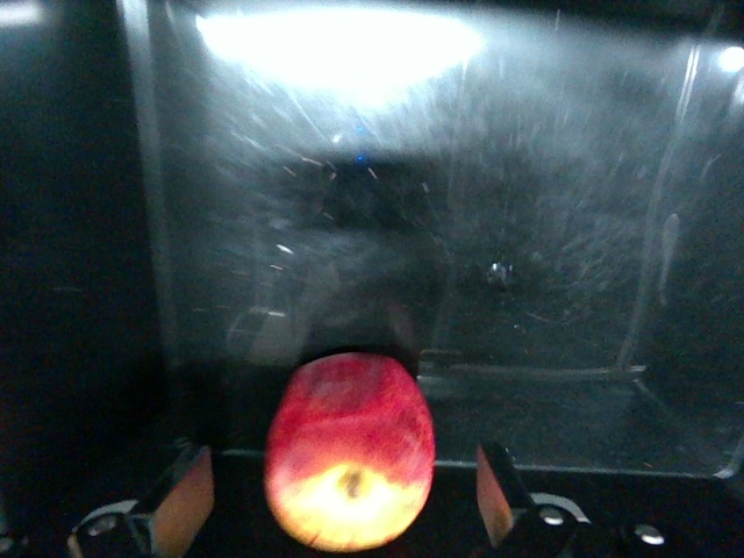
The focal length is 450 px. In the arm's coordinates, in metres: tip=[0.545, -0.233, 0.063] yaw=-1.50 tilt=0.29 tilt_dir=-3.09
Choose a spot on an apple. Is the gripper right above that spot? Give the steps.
Apple: pixel (350, 467)
Going straight down, the gripper lands at: (348, 446)
Gap right in the picture ≈ 0.001 m
Gap up in the picture ≈ -0.007 m
Picture right, in the arm's axes = (cos(yaw), sin(yaw)) = (cos(-1.50), sin(-1.50)) = (0.071, -0.997)
Picture up, in the arm's axes = (-sin(yaw), cos(yaw)) = (0.997, 0.071)
Move = gap right * picture right + gap up * picture up = 0.001 * (0.071, -0.997) + (-0.007) * (0.997, 0.071) = (-0.007, -0.001) m
New position = tip + move = (0.545, -0.233) + (-0.007, -0.001) = (0.538, -0.234) m
Distance to move = sqrt((-0.007)^2 + (-0.001)^2) = 0.007 m
Lined up (within 0.02 m)? 0.007 < 0.02, so yes
